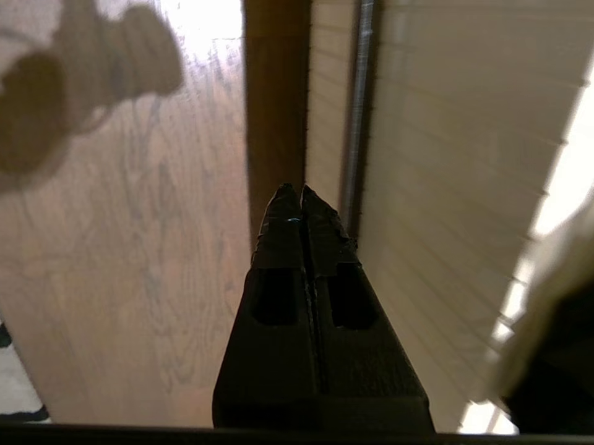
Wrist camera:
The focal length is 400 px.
Distance (the surface at (455, 62), the dark rail located at (355, 93)) - 8.7 cm.
deeper object, the dark rail located at (355, 93) vs the surface at (501, 402) - The dark rail located at (355, 93).
viewer distance to the surface at (495, 336) - 20.0 cm.
